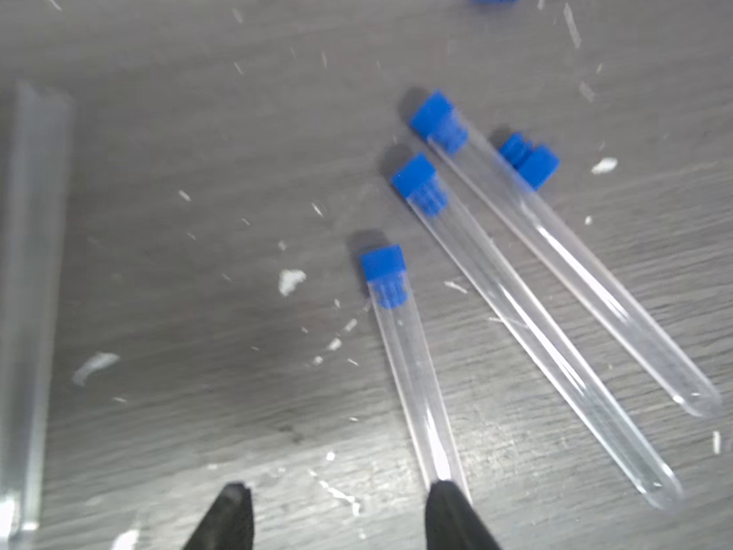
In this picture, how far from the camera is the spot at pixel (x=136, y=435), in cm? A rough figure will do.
15
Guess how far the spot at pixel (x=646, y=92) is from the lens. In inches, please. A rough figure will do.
8
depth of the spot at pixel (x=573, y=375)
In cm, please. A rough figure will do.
19
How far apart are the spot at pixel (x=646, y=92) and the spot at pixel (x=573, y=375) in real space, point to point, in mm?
115
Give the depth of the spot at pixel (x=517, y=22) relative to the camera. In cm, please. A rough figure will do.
19
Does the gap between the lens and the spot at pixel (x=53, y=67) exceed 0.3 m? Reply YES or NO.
NO
